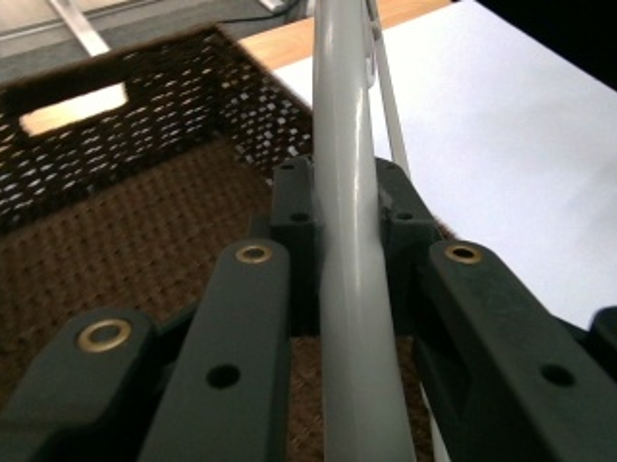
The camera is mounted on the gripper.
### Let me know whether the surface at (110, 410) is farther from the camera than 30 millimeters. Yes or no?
Yes.

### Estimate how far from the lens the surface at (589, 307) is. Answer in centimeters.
From the viewpoint of this photo, the surface at (589, 307) is 39.3 centimeters away.

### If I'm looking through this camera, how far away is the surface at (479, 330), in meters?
The camera is separated from the surface at (479, 330) by 0.062 meters.

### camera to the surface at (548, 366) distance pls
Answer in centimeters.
Relative to the camera, the surface at (548, 366) sits at a depth of 5.6 centimeters.

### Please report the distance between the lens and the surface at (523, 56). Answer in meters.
The surface at (523, 56) lies at roughly 0.634 meters from the camera.

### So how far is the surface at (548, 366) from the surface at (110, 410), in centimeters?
The 3D distance between the surface at (548, 366) and the surface at (110, 410) comes to 5.7 centimeters.

